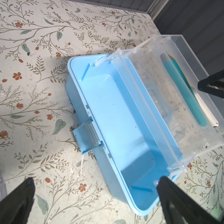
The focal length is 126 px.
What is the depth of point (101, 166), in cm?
23.2
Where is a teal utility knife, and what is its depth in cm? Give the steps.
Position in the image: (184, 91)
Edge pixels: (164, 54), (206, 125)
Size in pixels = √((206 − 164)² + (125 − 54)²) = 82 px
True size ≈ 15.6 cm
Depth = focal length × true size ÷ size in pixels = 126 × 15.6 ÷ 82 = 24.0 cm
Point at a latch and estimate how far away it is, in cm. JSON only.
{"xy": [85, 137], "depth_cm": 22.9}
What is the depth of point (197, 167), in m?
0.363
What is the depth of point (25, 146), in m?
0.215
